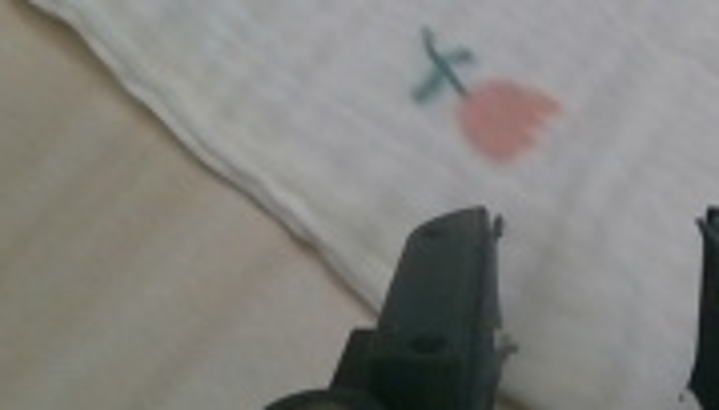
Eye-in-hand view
**At what distance from the camera does the point at (343, 263) appear? Report lengths in centimeters.**
13.7 centimeters

**Estimate the camera's range to the point at (307, 126). Report lengths in centimeters.**
14.9 centimeters

**So how far is the point at (592, 30) from the point at (508, 359)? Report lengths in centimeters.**
6.8 centimeters

**Report the depth value at the point at (508, 359). Report lengths in centimeters.**
12.9 centimeters

**Range to the point at (608, 375)? Report lengths in centimeters.**
12.9 centimeters

**Estimate the distance between the camera and the point at (504, 243). Report lengths in centimeters.**
14.0 centimeters

**Length of the straight line joining the point at (608, 375) and the point at (343, 263)? Report lengths in centimeters.**
4.4 centimeters

